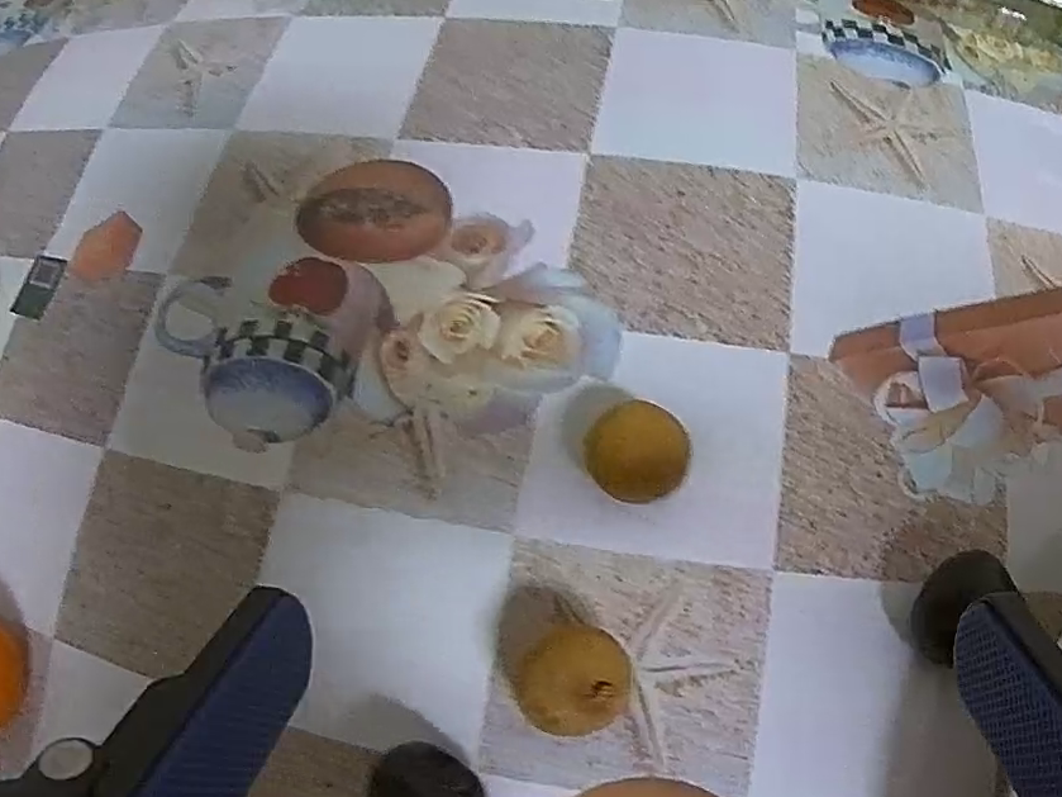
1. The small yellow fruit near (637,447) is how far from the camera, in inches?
7.3in
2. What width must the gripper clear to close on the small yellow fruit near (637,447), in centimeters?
2.5cm
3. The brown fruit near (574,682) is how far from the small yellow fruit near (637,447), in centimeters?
5.7cm
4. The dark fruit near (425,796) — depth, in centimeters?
14.7cm
